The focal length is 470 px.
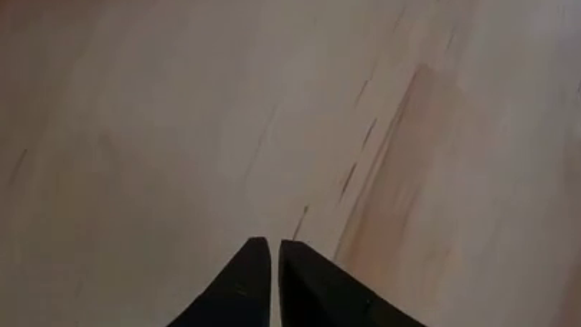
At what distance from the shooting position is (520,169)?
19.1 cm

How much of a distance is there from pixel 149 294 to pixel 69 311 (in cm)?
1.9

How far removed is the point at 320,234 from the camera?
138 mm

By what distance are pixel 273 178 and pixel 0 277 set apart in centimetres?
7.0

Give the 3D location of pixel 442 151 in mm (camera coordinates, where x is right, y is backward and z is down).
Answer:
(51, -165, -4)

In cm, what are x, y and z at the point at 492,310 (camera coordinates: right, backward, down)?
(7.8, -18.8, 5.8)

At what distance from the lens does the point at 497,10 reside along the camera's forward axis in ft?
0.58

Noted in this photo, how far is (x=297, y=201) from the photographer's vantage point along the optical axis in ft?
0.44

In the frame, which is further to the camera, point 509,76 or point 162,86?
point 509,76

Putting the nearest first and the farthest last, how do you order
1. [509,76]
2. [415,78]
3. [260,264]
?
1. [260,264]
2. [415,78]
3. [509,76]

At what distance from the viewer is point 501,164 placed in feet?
0.60

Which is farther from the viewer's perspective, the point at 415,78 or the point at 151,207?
the point at 415,78

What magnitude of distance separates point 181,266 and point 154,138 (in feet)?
0.11

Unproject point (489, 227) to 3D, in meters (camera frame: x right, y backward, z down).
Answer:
(0.074, -0.183, 0.024)

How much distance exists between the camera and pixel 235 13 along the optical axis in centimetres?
11.9

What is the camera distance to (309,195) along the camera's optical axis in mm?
135

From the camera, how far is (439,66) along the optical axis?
161 mm

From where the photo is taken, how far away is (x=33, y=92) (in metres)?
0.09

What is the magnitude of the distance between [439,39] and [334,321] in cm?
12.0

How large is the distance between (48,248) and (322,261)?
60 mm

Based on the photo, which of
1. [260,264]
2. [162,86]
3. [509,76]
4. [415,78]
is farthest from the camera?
[509,76]

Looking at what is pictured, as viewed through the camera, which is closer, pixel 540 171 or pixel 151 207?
pixel 151 207

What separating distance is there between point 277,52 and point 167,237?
0.06 metres
